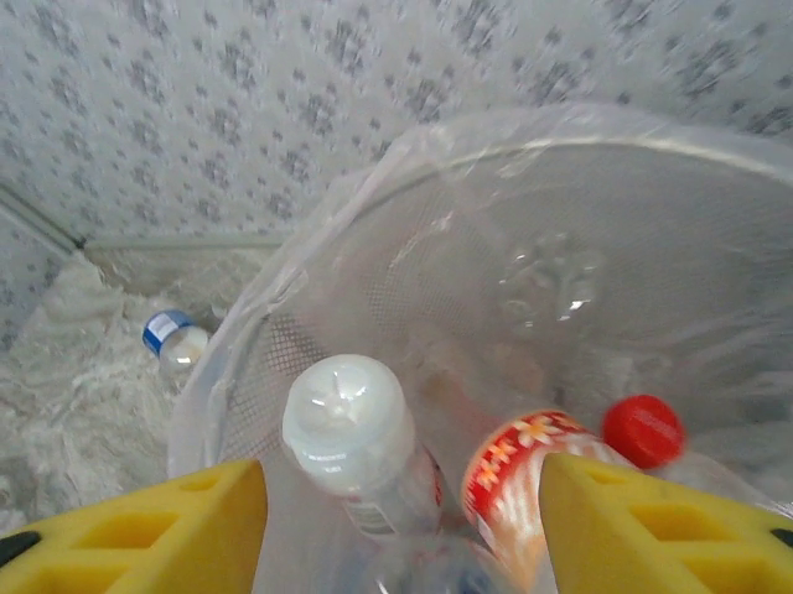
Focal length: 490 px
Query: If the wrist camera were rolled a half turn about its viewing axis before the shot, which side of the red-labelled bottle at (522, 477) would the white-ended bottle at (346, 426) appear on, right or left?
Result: right
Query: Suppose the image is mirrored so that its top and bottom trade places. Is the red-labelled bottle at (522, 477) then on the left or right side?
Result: right
